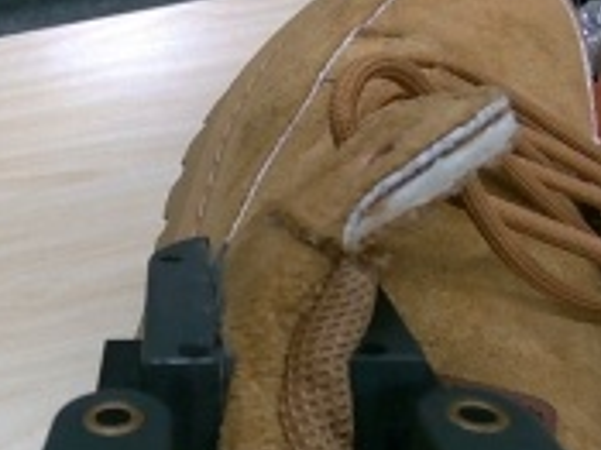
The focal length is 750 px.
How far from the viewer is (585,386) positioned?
0.511 ft

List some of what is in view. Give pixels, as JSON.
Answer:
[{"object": "laces", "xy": [561, 228]}]

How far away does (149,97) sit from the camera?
0.402m

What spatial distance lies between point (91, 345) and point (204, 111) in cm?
14.3

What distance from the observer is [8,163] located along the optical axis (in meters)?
0.371

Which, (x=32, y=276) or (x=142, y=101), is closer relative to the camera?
(x=32, y=276)

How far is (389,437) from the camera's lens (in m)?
0.082

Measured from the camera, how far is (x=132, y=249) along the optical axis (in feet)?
1.152

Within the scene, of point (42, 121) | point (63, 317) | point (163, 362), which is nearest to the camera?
point (163, 362)

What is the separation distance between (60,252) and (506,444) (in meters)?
0.307

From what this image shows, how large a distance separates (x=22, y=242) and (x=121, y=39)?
0.464 ft

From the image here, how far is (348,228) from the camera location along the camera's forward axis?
0.090 m

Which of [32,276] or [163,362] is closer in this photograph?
[163,362]

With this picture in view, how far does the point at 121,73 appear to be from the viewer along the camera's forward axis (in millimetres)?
409

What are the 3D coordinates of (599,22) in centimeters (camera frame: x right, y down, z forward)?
(14.6, -10.1, 39.9)

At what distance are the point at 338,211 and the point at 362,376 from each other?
0.065 ft

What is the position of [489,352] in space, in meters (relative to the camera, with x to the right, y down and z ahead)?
(0.035, 0.024, 0.147)

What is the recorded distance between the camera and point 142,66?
414 mm
